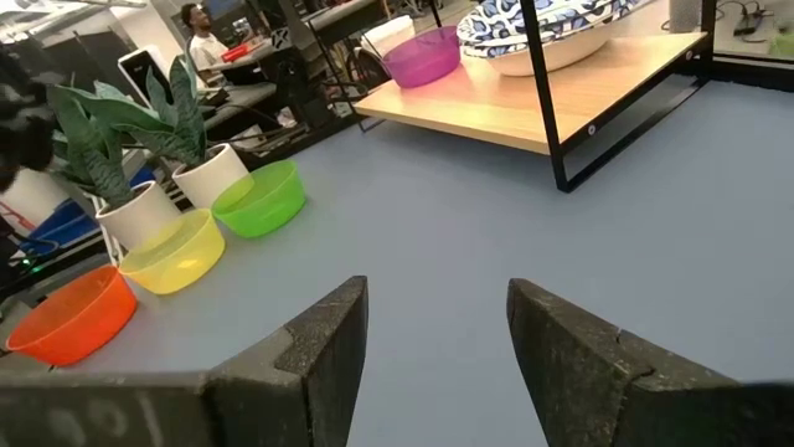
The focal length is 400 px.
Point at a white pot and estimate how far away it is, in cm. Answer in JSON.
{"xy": [133, 222], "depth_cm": 56.6}
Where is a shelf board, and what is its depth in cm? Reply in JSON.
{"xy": [478, 104], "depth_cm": 43.2}
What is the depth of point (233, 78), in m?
1.13
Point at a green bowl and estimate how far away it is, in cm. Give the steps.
Pixel: (261, 203)
Opposite edges: (224, 223), (299, 180)
Size in the image = √((299 - 224)² + (223 - 180)²) = 86 px
True size ≈ 10.3 cm
Depth = focal length · true size / size in the image = 400 · 10.3 / 86 = 47.9 cm
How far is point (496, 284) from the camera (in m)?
0.28
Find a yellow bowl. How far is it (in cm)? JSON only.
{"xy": [171, 260], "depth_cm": 43.3}
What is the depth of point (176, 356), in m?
0.35
